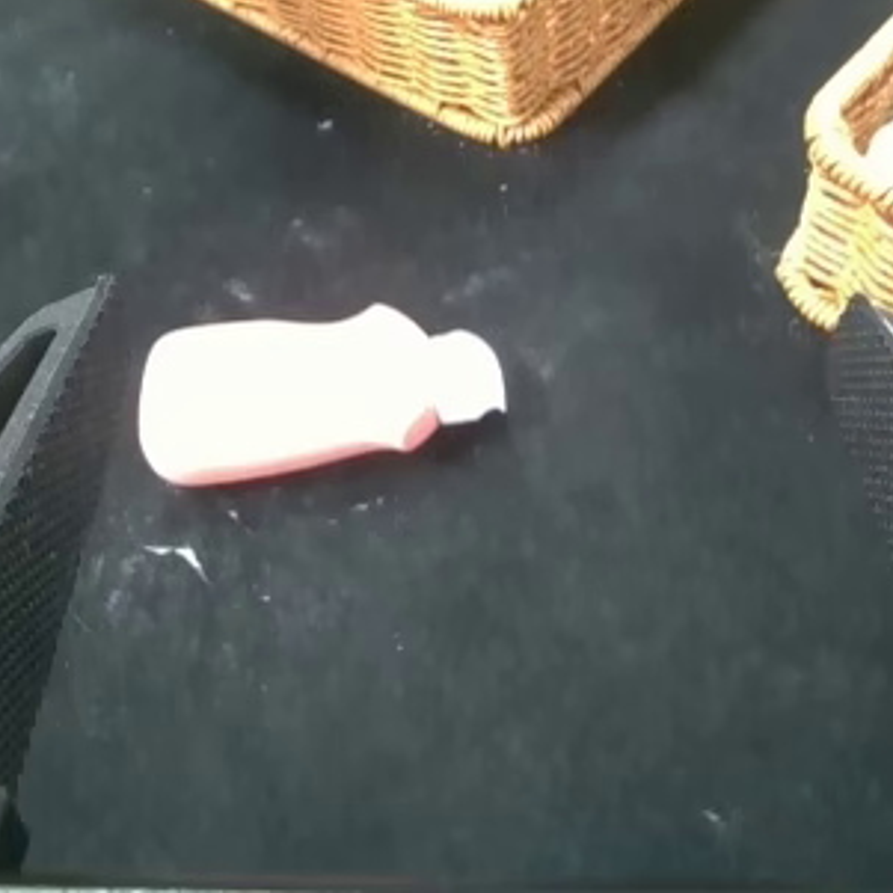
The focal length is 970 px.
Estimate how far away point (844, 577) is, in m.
0.266
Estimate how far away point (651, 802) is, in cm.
24.7
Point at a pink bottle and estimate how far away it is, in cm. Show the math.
Pixel: (277, 399)
Edge pixels: (140, 412), (500, 372)
Apparent span = sqrt((500 - 140)^2 + (412 - 372)^2) = 362 px
True span: about 11.8 cm
Distance = focal length * true span / apparent span = 970 * 11.8 / 362 = 31.6 cm
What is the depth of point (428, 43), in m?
0.364
